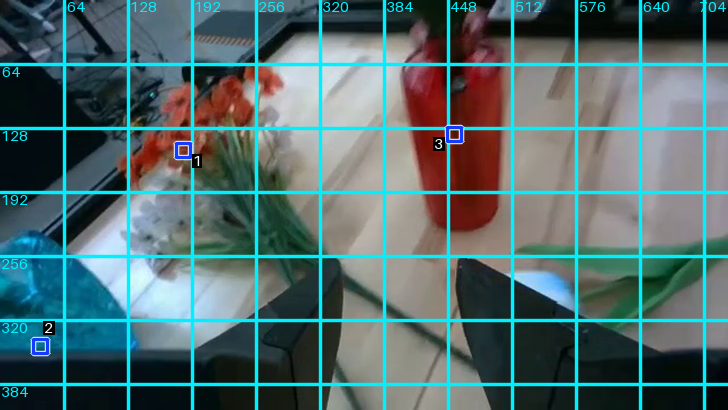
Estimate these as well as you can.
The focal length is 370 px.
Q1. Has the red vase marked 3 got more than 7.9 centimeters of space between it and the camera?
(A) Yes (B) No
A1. A

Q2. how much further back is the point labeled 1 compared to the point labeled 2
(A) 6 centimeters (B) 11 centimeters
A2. B

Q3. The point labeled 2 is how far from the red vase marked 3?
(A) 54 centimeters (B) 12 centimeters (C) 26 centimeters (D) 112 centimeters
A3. C

